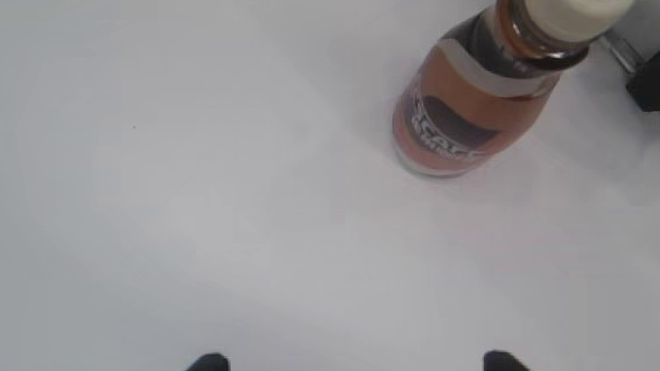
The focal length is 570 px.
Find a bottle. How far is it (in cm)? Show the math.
Pixel: (485, 88)
Opposite edges: (462, 23), (549, 96)
Size in the image = √((549 - 462)² + (96 - 23)²) = 114 px
Physical size ≈ 4.5 cm
Depth = focal length × physical size / size in the image = 570 × 4.5 / 114 = 22.5 cm
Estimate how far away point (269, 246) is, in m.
0.30
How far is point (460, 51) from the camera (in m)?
0.22
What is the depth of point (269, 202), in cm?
30.6
